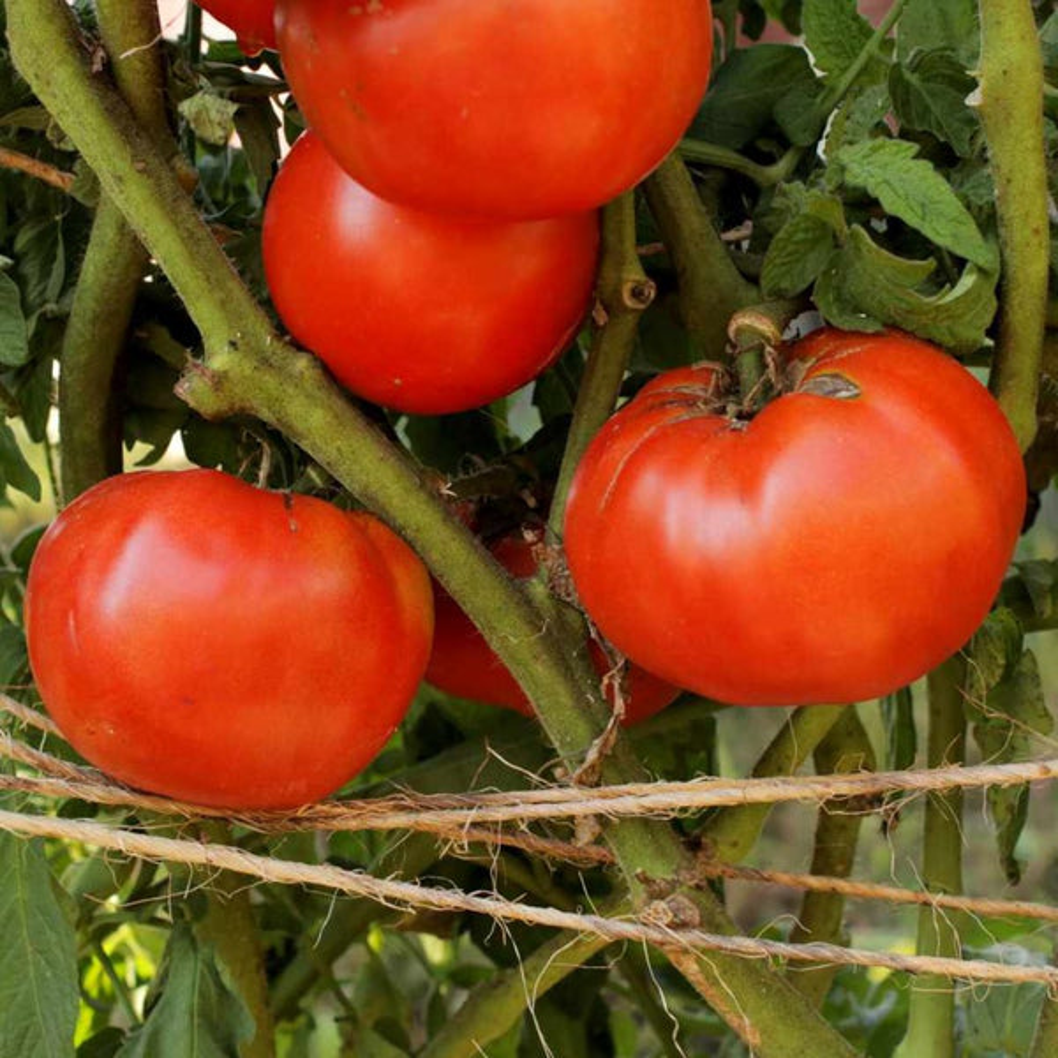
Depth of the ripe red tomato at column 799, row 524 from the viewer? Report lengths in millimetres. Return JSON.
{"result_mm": 488}
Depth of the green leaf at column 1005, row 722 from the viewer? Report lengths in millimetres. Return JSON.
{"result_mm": 578}
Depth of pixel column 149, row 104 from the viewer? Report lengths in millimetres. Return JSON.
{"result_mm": 547}
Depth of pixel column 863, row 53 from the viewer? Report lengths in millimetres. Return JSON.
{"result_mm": 560}
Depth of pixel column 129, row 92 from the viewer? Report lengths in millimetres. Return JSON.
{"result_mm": 546}
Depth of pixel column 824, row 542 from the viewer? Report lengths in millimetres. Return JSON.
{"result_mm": 488}
